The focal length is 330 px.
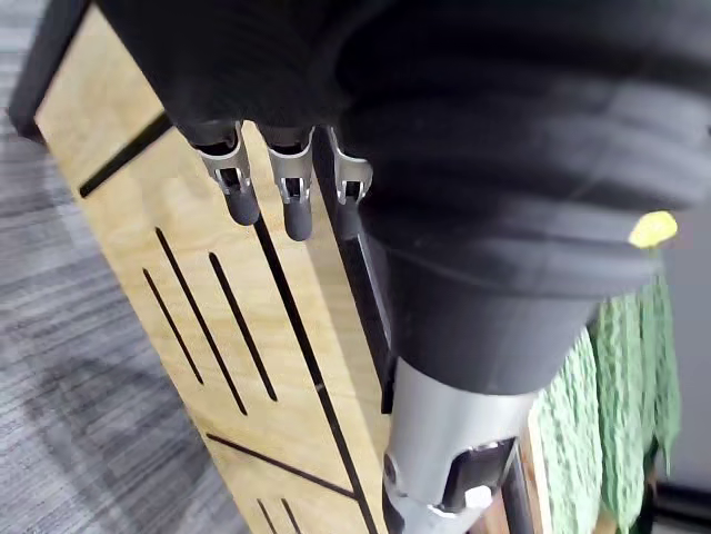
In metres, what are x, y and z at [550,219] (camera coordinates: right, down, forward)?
(0.027, -0.009, 0.049)

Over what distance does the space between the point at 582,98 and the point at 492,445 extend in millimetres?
61

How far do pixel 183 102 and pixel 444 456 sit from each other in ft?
0.335

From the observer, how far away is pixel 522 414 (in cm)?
6.7

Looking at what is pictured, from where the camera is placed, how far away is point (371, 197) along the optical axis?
0.062 metres

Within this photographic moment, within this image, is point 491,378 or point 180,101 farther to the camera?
point 180,101

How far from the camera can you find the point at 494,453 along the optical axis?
2.64 inches

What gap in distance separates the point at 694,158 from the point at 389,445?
0.078m

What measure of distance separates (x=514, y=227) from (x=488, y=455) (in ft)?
0.151

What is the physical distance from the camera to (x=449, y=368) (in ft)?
0.203

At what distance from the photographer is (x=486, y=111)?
4.5 cm

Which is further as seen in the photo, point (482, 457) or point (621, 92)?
point (482, 457)

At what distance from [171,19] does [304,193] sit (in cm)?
10.5

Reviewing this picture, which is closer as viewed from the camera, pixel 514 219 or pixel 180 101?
pixel 514 219

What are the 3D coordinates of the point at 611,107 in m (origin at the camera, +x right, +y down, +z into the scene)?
(0.033, -0.023, 0.044)

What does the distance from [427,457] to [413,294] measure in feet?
0.122

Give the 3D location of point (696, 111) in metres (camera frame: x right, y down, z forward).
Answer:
(0.044, -0.022, 0.043)

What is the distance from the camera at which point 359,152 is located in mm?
65

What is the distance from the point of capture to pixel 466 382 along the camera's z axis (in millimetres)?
62

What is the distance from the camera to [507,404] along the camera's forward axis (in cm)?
6.4

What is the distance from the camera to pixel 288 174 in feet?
0.495
